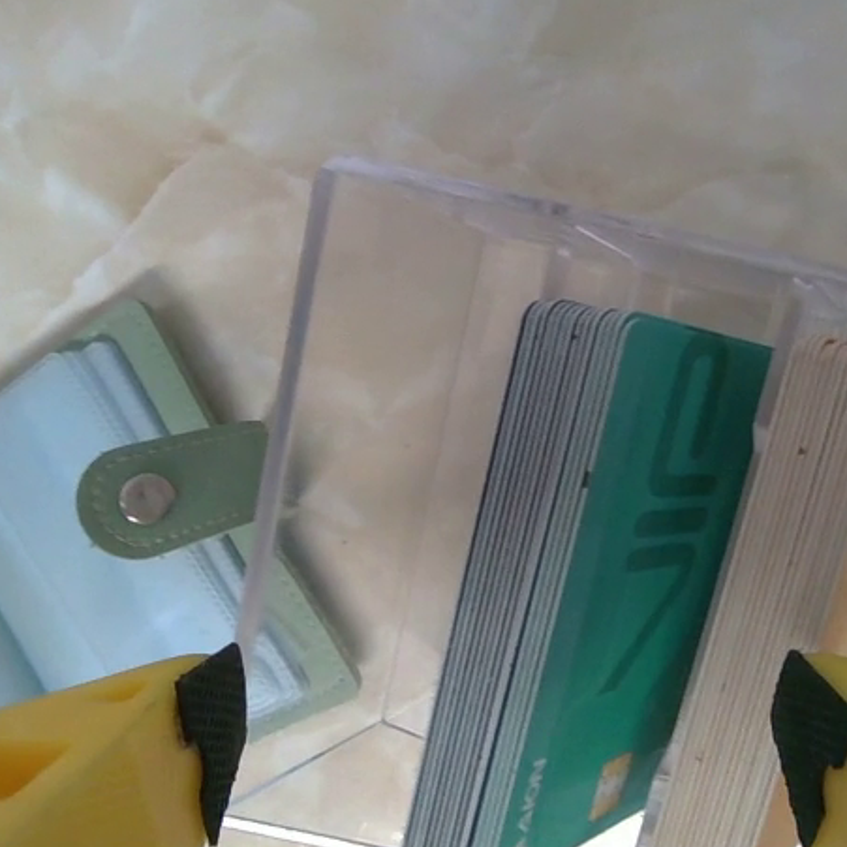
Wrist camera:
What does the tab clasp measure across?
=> 22 mm.
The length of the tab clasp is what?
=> 39 mm.
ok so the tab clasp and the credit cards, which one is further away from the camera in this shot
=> The tab clasp.
